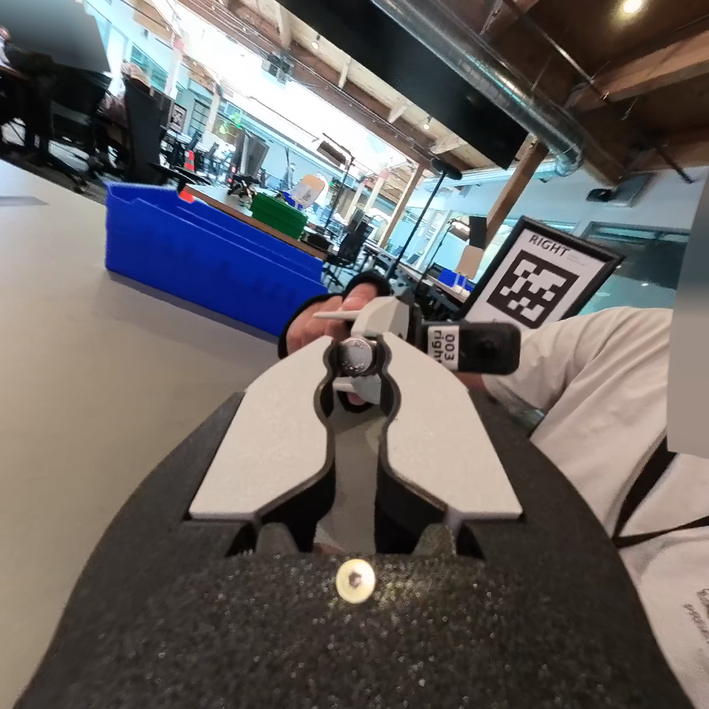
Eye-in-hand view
- the point at (429, 449)–the pale bench @ (66, 351) distance: 317 millimetres
- depth at the pale bench @ (66, 351): 264 millimetres
- the point at (632, 537) z-depth: 315 millimetres
